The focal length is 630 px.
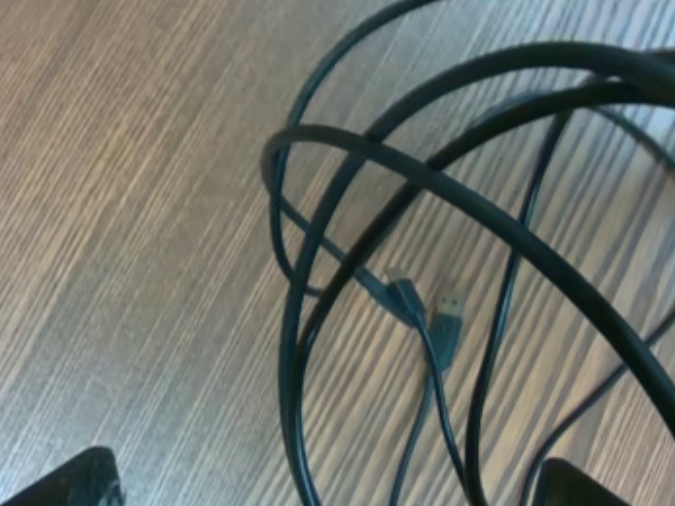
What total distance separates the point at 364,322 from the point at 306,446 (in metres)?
0.066

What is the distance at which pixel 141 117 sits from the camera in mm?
305

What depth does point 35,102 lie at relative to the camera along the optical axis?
11.82 inches

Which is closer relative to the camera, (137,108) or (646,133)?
(137,108)

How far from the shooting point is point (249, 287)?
0.304 meters

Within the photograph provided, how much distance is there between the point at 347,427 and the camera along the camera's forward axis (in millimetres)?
303

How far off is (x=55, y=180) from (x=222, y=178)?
0.078 metres

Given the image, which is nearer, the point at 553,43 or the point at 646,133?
the point at 553,43

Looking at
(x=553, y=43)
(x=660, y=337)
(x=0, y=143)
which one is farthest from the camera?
(x=660, y=337)

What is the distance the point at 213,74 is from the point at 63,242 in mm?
108

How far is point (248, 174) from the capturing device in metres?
0.309

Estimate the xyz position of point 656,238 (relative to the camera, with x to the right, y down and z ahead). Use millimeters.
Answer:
(168, -8, 331)

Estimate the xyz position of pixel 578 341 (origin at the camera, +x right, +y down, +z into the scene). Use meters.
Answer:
(0.123, 0.045, 0.321)

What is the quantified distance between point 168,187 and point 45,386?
10.8cm

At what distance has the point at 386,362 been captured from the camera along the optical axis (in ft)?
1.012

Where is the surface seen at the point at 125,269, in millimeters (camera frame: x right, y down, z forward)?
(-100, 8, 298)

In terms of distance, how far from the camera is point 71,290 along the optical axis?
0.294 m

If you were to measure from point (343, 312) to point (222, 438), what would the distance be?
8.3 centimetres

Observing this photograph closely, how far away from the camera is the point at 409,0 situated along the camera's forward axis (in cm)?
32.6

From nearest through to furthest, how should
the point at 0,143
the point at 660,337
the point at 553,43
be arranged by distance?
the point at 553,43 → the point at 0,143 → the point at 660,337

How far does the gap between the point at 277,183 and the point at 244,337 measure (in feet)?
0.249

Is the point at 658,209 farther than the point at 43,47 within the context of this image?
Yes

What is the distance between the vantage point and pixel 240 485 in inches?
11.62
